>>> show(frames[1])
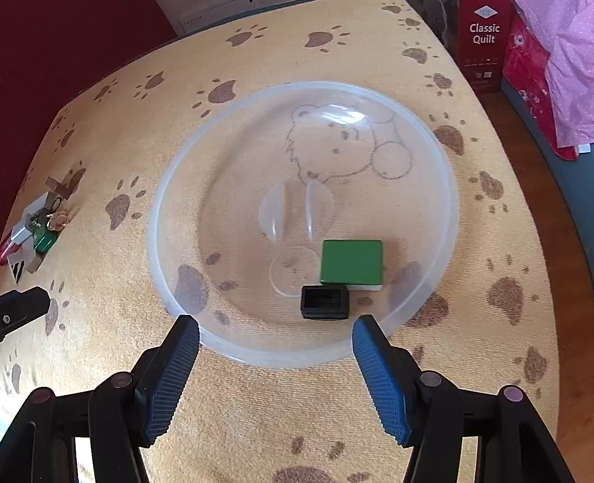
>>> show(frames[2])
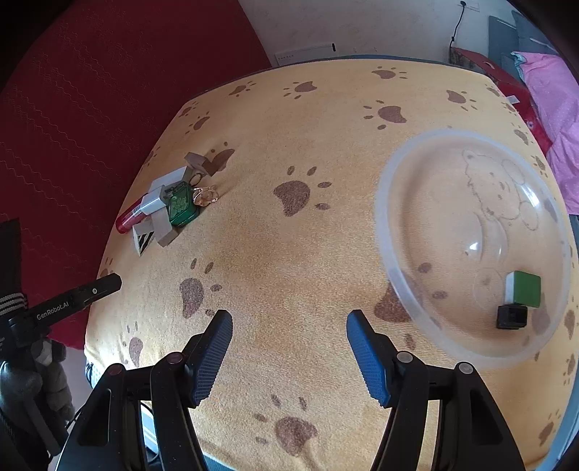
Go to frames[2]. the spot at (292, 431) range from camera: 15 centimeters.
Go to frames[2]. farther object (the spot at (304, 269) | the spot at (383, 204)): The spot at (304, 269).
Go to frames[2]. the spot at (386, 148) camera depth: 21 centimeters.
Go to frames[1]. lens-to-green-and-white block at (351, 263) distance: 18 centimeters.
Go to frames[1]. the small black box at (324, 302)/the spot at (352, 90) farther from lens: The spot at (352, 90).
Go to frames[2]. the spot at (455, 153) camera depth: 18 centimeters.
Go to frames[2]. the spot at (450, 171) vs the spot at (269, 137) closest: The spot at (450, 171).
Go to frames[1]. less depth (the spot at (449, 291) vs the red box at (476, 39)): The spot at (449, 291).
